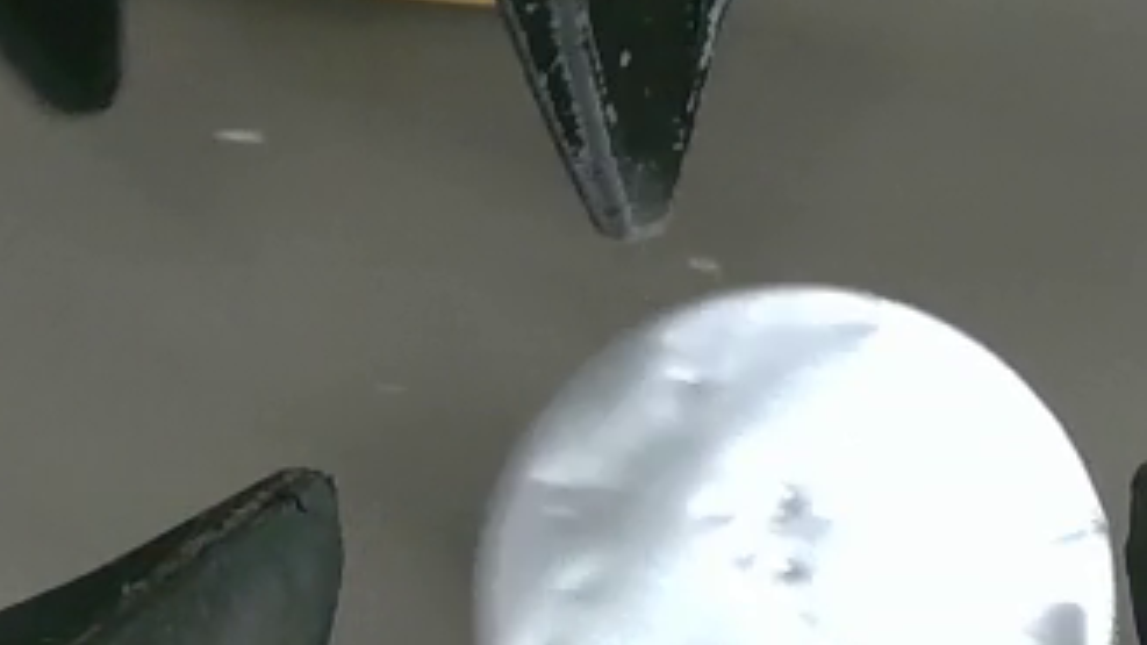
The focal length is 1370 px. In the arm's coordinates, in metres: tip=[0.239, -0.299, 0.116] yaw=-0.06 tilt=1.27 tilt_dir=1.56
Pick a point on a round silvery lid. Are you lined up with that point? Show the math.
Round silvery lid: at (796, 611)
Where the gripper would land if lowered straight down: (765, 564)
Gap right in the image ≈ 0.004 m
Gap up in the image ≈ -0.007 m
Image right, in the arm's axes = (cos(yaw), sin(yaw)) = (cos(-0.06), sin(-0.06)) = (0.998, -0.060)
Image up, in the arm's axes = (-sin(yaw), cos(yaw)) = (0.060, 0.998)
Move = gap right × image right + gap up × image up = 0.004 × (0.998, -0.060) + (-0.007) × (0.060, 0.998) = (0.004, -0.007) m
New position = tip + move = (0.239, -0.299) + (0.004, -0.007) = (0.243, -0.306) m
Length of the move = √(0.004² + (-0.007)²) = 0.008 m
Lined up (within 0.02 m)? 0.008 < 0.02, so yes
